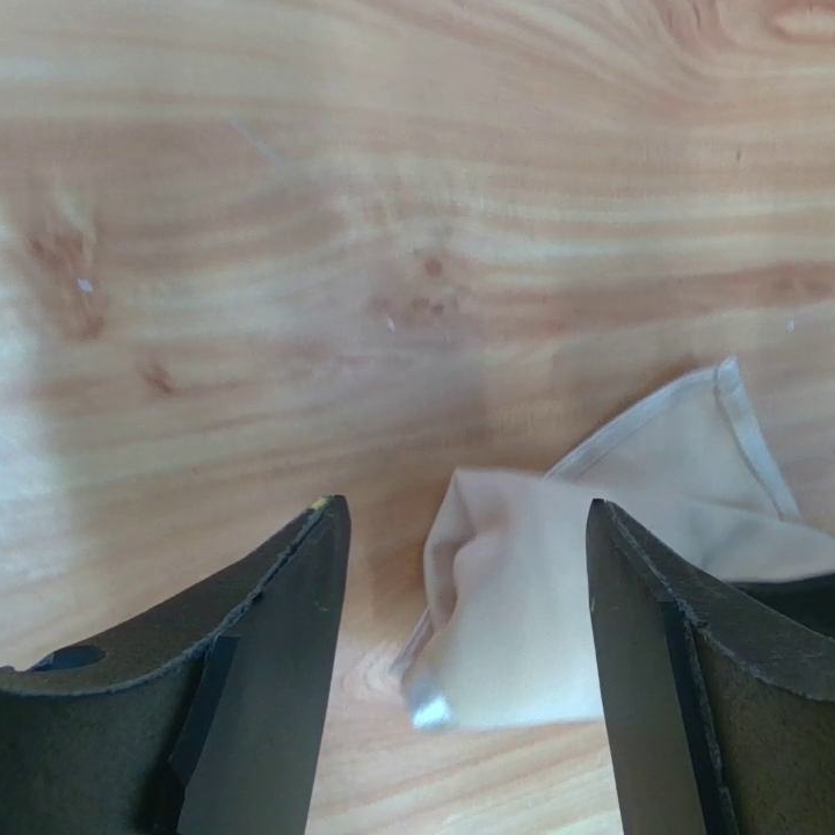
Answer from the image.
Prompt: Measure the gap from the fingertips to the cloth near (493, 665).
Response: 66 millimetres in a straight line.

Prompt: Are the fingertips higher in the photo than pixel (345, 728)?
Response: Yes.

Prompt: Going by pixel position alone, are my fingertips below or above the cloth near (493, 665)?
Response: In the 2D image, the fingertips are above the cloth near (493, 665).

